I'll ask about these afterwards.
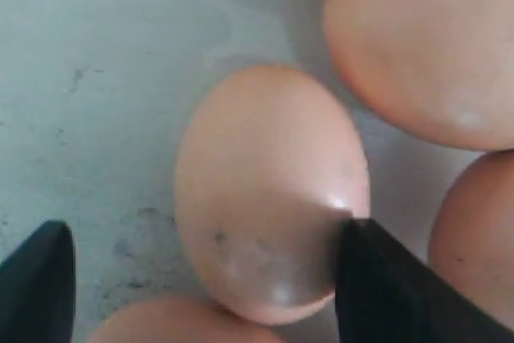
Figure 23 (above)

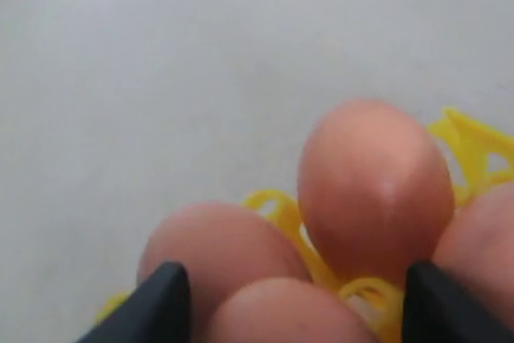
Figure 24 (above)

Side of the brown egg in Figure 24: right.
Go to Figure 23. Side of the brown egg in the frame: right.
